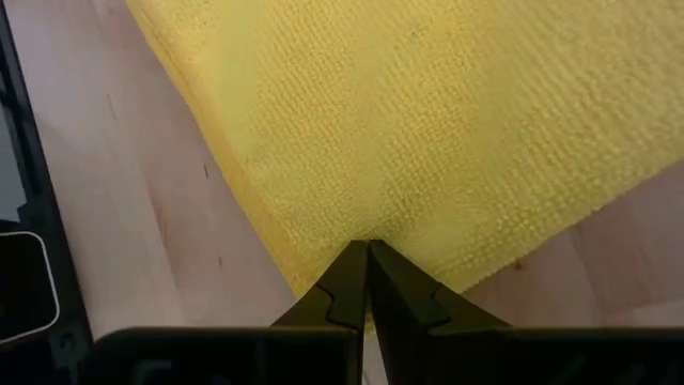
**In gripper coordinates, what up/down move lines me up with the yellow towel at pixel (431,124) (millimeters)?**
The gripper's vertical error to the yellow towel at pixel (431,124), expressed in its own frame, is 39mm up.

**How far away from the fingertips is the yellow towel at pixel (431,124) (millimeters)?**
From the end effector fingertips to the yellow towel at pixel (431,124) it is 43mm.

